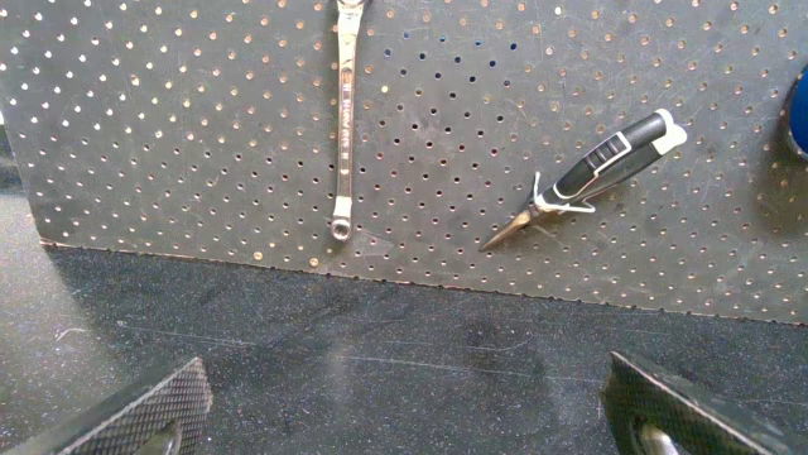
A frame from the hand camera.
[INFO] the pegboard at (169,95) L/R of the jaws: left
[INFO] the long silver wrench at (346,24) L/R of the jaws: left
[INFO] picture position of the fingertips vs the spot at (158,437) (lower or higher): higher
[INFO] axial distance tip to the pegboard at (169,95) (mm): 251
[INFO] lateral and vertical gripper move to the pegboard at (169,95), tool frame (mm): left: 194 and up: 25
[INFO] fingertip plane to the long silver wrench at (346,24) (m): 0.235
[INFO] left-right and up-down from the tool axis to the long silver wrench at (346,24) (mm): left: 48 and up: 74
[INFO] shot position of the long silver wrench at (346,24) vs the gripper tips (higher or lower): higher
